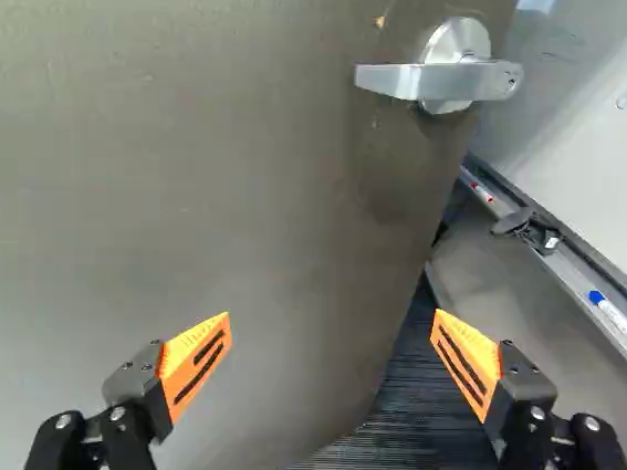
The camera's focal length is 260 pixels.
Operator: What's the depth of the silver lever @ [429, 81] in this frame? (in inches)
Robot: The depth is 7.9 in.
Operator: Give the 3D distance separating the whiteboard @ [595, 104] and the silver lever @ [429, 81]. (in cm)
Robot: About 62.1 cm, straight-line.
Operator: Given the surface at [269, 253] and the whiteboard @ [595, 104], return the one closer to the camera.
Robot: Closer: the surface at [269, 253]
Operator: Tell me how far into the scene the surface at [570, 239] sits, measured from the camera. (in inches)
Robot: The camera is 21.8 in from the surface at [570, 239].
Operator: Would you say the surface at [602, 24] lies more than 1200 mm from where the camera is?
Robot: no
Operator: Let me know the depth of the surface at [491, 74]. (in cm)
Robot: Roughly 21.3 cm.
